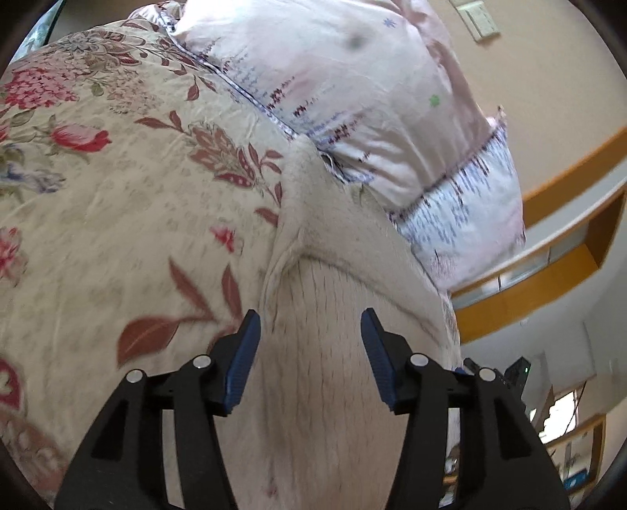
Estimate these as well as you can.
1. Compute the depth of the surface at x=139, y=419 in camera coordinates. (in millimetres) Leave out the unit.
44
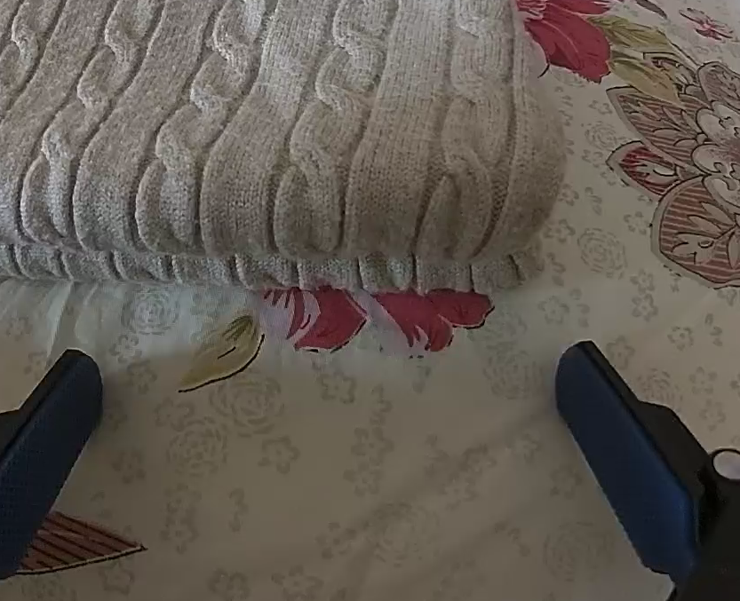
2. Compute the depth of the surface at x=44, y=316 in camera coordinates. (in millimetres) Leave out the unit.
115
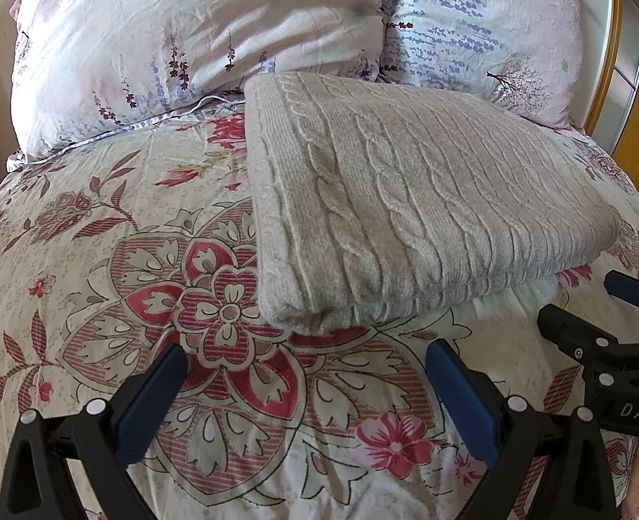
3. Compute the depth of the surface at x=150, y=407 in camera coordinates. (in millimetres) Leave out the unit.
70
